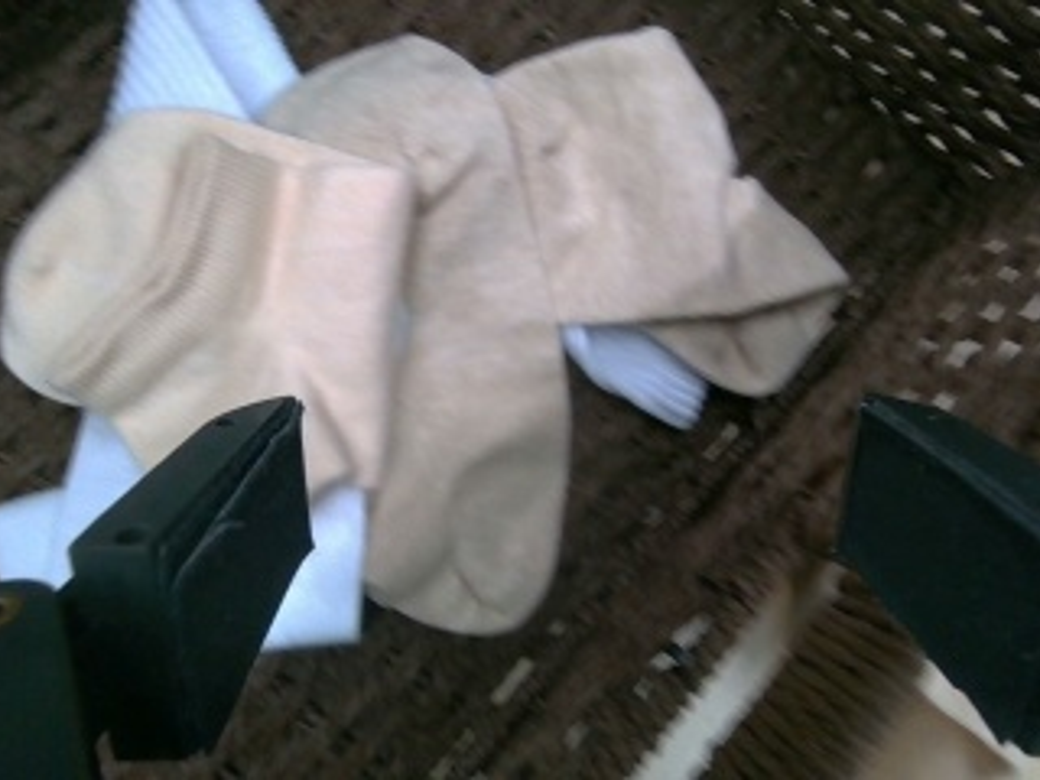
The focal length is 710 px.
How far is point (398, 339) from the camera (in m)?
0.184
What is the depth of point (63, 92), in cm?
20.4
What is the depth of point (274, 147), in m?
0.178
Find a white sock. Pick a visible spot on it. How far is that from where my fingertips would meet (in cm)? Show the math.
Where the fingertips would meet: pixel (571, 430), depth ~ 11.2 cm
White sock: pixel (619, 355), depth ~ 21.0 cm
Ahead = object depth - fingertip depth = 21.0 - 11.2 = 9.8 cm
Right of the fingertips ~ 2.4 cm
Down from the fingertips ~ -1.6 cm
Distance = sqrt(ahead**2 + right**2 + down**2) = sqrt(9.8**2 + 2.4**2 + (-1.6)**2) = 10.2 cm
